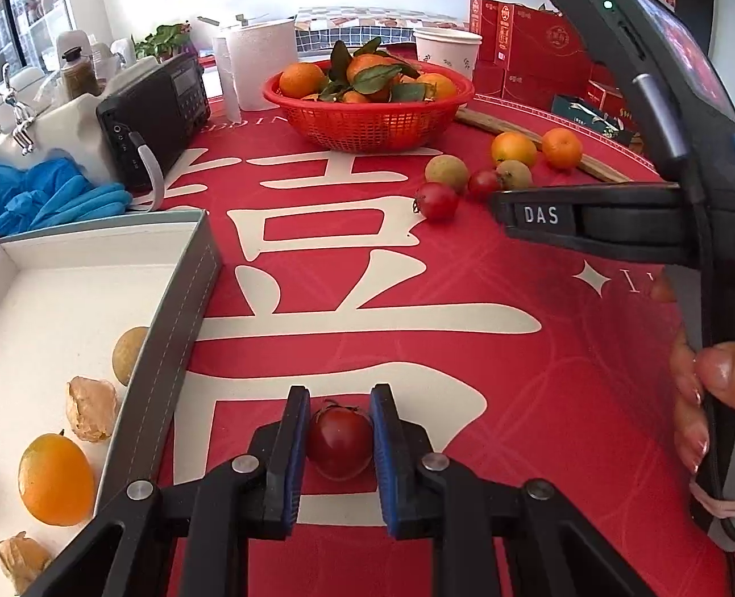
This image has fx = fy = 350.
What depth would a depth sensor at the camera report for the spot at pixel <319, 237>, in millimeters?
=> 185 mm
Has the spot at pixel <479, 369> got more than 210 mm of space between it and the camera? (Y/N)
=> N
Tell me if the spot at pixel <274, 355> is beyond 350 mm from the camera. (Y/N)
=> N
